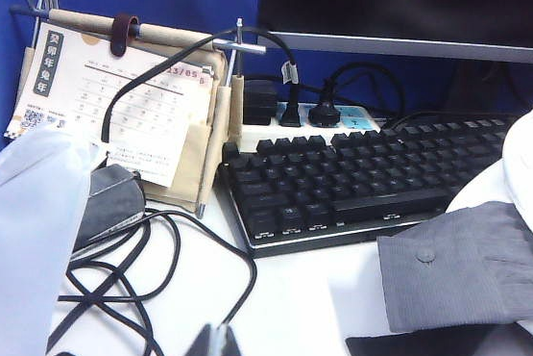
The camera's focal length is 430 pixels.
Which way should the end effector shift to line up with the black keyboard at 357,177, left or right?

right

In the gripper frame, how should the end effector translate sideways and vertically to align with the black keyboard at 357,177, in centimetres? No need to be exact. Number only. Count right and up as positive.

[10, -14]

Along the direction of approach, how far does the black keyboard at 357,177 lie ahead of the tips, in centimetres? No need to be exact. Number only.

29

